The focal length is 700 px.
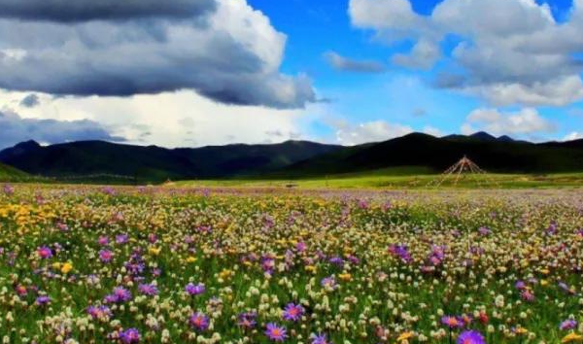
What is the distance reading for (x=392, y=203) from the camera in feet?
78.4

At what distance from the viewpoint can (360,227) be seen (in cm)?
1588

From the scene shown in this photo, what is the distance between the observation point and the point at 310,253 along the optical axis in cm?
1161

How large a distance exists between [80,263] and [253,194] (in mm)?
22664

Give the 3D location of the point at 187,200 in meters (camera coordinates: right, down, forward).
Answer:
(-3.59, 0.98, 24.01)

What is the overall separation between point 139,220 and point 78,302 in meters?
7.26

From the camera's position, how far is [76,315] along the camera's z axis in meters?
7.22

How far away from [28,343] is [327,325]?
8.80 feet

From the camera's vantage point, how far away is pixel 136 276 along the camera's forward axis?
952cm

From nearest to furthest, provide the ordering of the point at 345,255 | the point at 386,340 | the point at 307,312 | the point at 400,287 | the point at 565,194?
the point at 386,340, the point at 307,312, the point at 400,287, the point at 345,255, the point at 565,194

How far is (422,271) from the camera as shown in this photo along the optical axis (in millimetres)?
10648

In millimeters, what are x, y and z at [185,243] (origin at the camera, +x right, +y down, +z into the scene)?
(-1790, 1197, 11787)

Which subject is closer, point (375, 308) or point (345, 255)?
point (375, 308)

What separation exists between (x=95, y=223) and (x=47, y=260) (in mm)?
4037

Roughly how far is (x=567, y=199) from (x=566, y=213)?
1154 cm

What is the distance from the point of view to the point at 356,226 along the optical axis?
16096 millimetres

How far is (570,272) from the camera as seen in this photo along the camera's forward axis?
10.8 metres

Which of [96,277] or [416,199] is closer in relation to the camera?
[96,277]

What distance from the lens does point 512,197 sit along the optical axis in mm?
35083

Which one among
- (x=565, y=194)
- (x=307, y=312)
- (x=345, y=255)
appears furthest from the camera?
(x=565, y=194)

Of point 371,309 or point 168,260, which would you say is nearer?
point 371,309

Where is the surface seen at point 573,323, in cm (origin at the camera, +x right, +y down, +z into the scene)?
(263, 141, 679)

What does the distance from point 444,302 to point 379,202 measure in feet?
53.6
